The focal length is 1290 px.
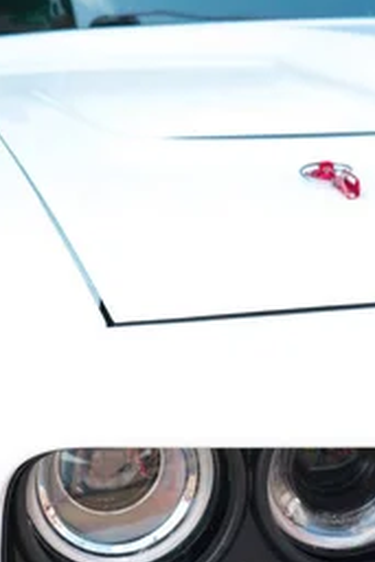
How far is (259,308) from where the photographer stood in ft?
3.41

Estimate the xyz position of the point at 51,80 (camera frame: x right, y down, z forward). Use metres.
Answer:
(-0.19, -0.28, 1.86)

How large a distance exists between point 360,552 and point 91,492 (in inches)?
9.4

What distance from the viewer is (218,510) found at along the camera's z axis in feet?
3.48

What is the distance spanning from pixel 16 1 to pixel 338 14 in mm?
560

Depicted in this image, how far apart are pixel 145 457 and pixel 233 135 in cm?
49

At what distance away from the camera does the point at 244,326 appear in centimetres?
102

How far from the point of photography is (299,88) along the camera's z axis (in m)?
1.67

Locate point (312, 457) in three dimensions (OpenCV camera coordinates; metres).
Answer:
(0.11, 0.15, 1.10)

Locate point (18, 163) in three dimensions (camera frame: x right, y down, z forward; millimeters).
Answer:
(-175, -121, 1359)

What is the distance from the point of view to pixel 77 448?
1037 millimetres

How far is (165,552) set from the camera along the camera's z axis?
1.05 meters

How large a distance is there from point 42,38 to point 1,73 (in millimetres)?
229

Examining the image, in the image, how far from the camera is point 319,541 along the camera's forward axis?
1.08 metres

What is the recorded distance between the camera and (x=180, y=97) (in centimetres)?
163

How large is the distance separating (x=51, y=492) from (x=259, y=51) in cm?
113

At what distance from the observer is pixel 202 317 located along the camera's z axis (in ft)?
3.38

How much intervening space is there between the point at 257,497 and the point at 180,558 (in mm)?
82
